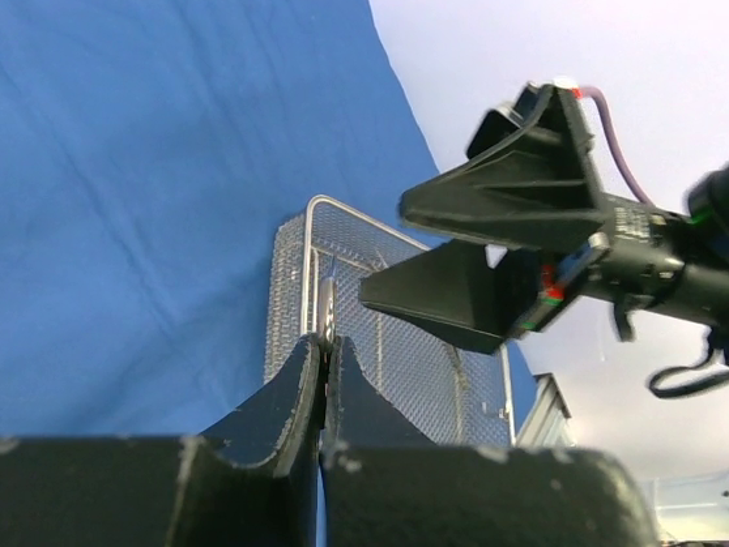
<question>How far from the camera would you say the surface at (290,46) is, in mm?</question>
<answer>I'd say 641 millimetres.</answer>
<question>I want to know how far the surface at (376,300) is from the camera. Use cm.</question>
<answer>Estimated at 25.6 centimetres.</answer>
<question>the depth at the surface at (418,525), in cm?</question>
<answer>Depth: 3.0 centimetres.</answer>
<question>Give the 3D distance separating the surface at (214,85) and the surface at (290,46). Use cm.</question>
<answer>Just about 15.3 centimetres.</answer>
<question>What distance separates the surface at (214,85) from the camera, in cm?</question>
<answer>I'd say 53.3 centimetres.</answer>
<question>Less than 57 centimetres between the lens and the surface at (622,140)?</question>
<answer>nope</answer>
